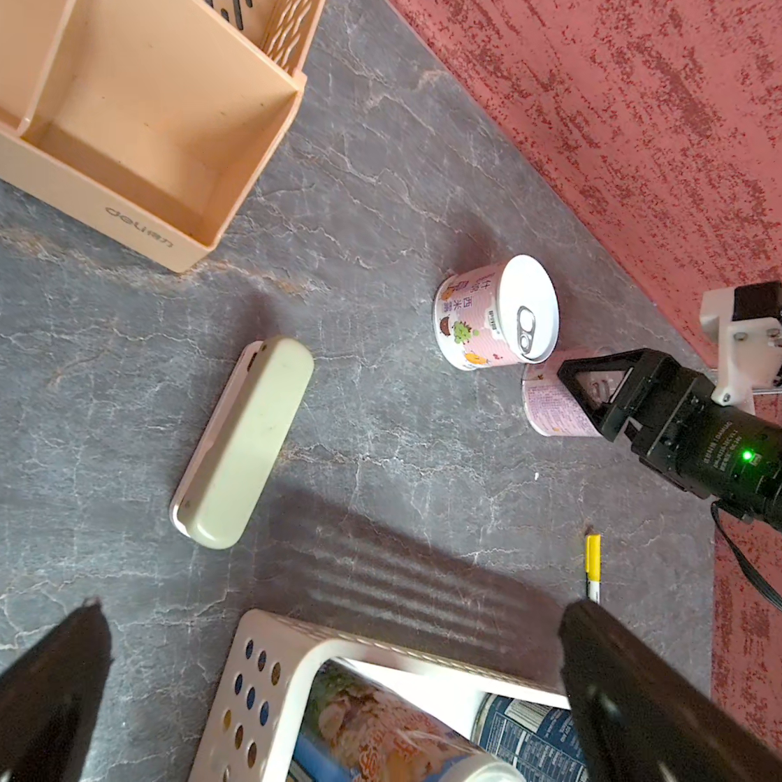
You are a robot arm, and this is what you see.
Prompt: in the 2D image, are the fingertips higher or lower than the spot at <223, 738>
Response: Higher.

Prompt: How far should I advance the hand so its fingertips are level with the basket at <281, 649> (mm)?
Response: 71

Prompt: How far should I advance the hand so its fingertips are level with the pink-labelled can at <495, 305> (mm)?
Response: 246

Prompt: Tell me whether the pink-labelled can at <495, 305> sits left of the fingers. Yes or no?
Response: No.

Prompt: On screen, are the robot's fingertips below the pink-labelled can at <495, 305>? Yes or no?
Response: Yes.

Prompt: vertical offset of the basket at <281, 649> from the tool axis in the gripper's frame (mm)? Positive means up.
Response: -116

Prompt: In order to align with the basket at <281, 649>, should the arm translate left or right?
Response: left

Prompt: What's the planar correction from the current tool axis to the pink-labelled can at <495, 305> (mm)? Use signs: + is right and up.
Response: 112, -29

